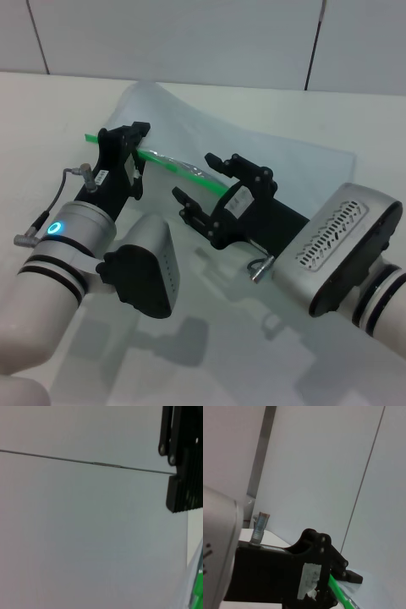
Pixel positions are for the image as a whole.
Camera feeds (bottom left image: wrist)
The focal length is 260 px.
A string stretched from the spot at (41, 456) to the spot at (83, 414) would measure 9.8 cm.
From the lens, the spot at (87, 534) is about 41.1 cm away.
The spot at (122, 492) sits 42.6 cm from the camera.
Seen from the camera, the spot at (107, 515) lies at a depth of 41.9 cm.
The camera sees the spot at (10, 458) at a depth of 41.3 cm.
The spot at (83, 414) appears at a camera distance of 43.7 cm.
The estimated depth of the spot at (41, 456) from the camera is 41.9 cm.
